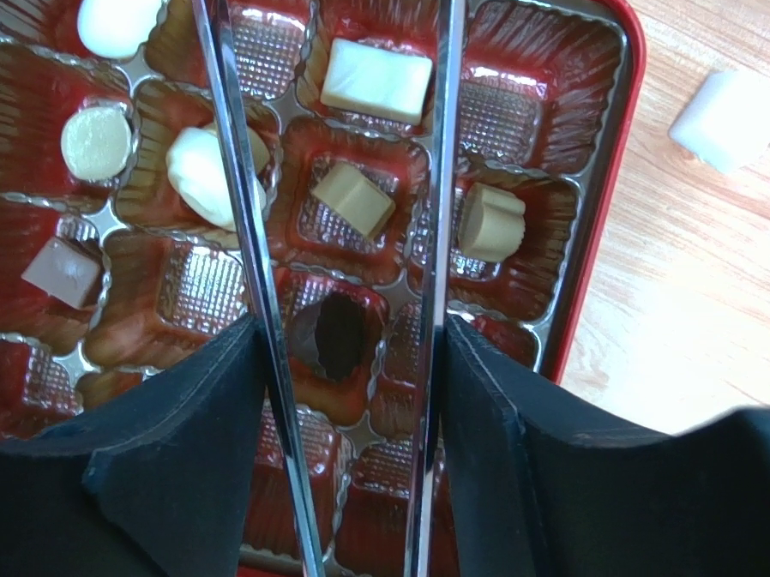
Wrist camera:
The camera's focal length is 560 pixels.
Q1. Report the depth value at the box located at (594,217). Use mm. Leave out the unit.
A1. 149

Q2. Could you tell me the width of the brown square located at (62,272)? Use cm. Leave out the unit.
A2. 2.0

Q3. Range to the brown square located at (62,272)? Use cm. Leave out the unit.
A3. 17.1

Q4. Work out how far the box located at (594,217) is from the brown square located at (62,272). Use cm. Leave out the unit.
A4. 15.8

